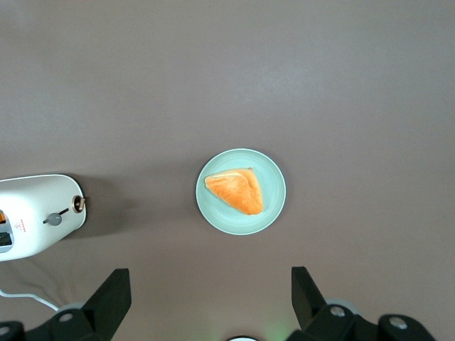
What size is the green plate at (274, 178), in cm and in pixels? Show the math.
Real size ≈ 20.4 cm
Opposite edges: (195, 191), (286, 191)
Size in pixels = 286 - 195 = 91 px
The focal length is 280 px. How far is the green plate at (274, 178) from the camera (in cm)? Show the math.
Distance from the camera = focal length · real size / size in pixels = 280 · 20.4 / 91 = 62.8 cm
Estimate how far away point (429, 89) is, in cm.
59.1
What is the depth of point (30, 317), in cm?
69.6
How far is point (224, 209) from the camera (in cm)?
63.6
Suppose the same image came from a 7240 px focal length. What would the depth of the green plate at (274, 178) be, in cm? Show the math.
Distance from the camera = focal length · real size / size in pixels = 7240 · 20.4 / 91 = 1623.0 cm
